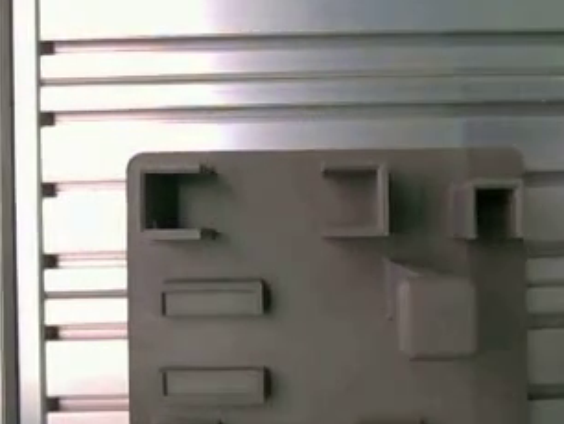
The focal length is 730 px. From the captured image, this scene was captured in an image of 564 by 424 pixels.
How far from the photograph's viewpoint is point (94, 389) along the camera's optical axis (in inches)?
16.30

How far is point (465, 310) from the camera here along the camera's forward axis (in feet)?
0.845

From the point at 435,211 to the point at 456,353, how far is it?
150mm

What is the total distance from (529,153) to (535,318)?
9.3 centimetres

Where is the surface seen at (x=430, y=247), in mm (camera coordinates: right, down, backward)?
(82, 20, -397)

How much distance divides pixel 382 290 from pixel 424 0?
0.539ft

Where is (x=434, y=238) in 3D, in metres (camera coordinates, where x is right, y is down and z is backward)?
(0.084, 0.015, -0.397)

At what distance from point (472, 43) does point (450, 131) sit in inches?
2.04

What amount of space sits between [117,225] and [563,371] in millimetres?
263

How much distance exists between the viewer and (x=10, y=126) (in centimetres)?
42.3

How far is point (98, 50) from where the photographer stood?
41.8 cm

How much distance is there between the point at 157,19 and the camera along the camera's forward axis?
41.5 cm

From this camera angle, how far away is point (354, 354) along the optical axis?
0.398 m

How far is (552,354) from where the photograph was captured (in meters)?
0.399

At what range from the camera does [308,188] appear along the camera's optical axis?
0.401 m

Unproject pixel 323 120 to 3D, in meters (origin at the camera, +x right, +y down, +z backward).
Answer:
(0.024, -0.051, -0.408)

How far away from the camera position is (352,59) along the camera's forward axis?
0.408m

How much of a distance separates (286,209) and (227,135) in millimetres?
53
